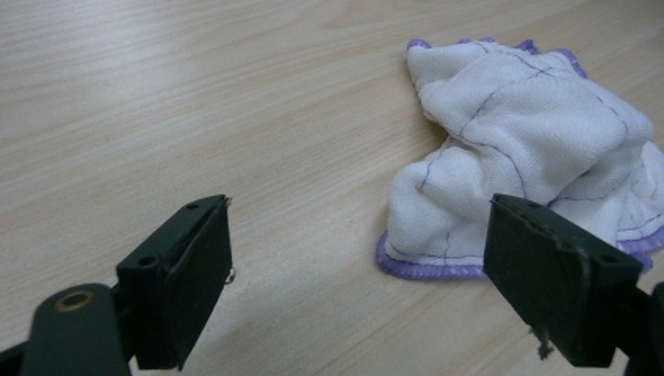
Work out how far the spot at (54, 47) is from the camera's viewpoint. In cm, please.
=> ~17.3 cm
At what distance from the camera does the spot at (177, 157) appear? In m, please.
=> ~0.148 m
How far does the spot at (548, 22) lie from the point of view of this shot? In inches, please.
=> ~10.1 in
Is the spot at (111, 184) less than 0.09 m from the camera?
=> no
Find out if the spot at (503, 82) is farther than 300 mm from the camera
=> no
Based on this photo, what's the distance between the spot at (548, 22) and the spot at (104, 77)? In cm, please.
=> ~30.2 cm
